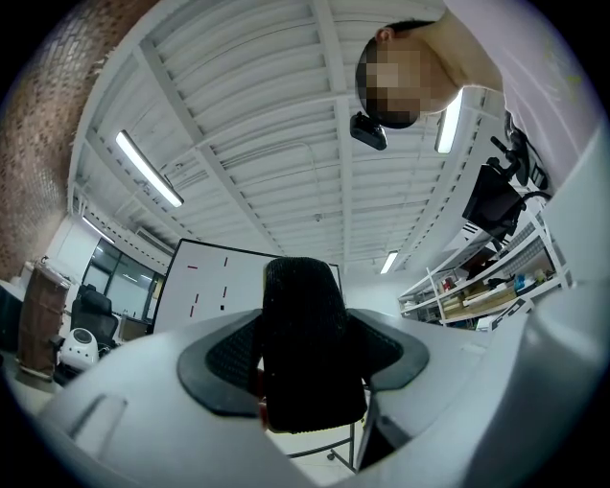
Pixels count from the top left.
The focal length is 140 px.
Q1. Estimate the true distance between the spot at (397, 263) and the spot at (409, 201). (in metres) No need to be exact. Return JSON.
A1. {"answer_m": 2.5}

Q2. What distance is the spot at (409, 201) from the camera at? (in metres) No need to be exact. Return JSON.
A2. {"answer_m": 2.1}

Q3. Estimate how far the spot at (196, 216) lies from the whiteboard at (238, 277) in the physical scene. (in metres) No need to be exact. Return JSON.
A3. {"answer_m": 2.4}

